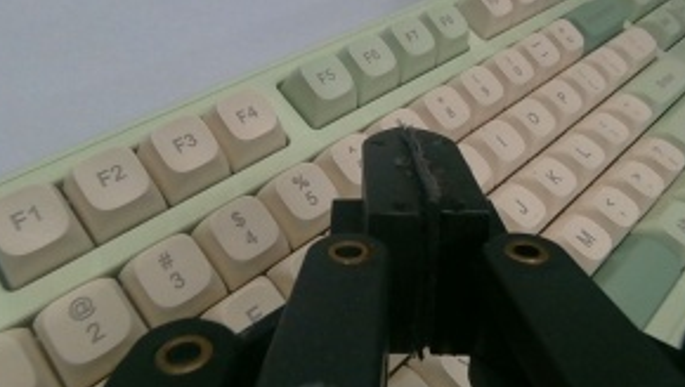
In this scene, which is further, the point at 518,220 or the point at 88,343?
the point at 518,220

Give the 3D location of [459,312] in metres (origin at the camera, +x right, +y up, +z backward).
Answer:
(0.019, -0.019, -0.083)

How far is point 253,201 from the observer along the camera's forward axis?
0.414 feet

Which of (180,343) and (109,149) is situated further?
(109,149)

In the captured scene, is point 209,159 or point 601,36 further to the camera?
point 601,36

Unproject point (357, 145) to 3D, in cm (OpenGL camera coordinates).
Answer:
(0.4, 1.4, -14.4)

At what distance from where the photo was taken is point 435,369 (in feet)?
0.391

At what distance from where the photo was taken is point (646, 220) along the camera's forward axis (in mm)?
164

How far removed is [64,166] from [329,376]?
98 millimetres

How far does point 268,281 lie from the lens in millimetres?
121

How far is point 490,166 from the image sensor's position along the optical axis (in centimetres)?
15.8

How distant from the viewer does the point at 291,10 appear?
22.6cm

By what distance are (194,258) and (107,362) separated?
0.087 ft

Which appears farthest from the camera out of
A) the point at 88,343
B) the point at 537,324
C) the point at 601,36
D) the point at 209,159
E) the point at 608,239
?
the point at 601,36

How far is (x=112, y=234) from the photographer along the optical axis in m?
0.120

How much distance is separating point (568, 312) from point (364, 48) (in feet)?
0.386

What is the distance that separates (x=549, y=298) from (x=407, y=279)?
2.3 centimetres

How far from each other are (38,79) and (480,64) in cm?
15.5

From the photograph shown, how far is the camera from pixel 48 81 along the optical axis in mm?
178

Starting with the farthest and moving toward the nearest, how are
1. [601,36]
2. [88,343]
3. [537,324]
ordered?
1. [601,36]
2. [88,343]
3. [537,324]

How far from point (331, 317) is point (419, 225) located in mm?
25

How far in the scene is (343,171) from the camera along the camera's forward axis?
13.8 cm

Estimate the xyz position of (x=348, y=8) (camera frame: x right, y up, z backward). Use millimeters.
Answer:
(3, 87, -235)
